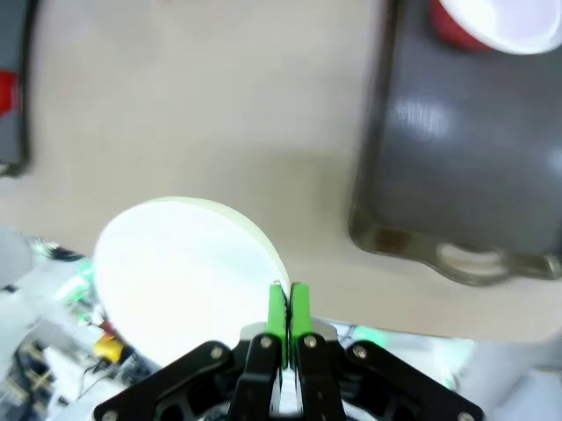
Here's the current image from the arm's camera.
what is distance of the red cup near (492, 22) to the camera
A rough figure will do. Around 14 centimeters.
Need to know the nearer one: the spot at (186, 336) or the spot at (390, 105). The spot at (186, 336).
What's the distance to the spot at (448, 76) from the camera position? A rough figure will do. Around 24 centimeters.
So how far away from us is the spot at (193, 305) in this picture? A rough figure will do. Around 16 centimeters.
i need the depth for the spot at (383, 198)
A rough figure will do. Around 30 centimeters.
Between the red cup near (492, 22) and the spot at (273, 150), what's the distance? A rough figure will do. Around 23 centimeters.
I'd like the distance from the camera to the spot at (273, 150). A rough figure will do. Around 31 centimeters.
How far is the spot at (186, 336) located from the spot at (193, 305)? A rough figure will do. Around 2 centimeters.
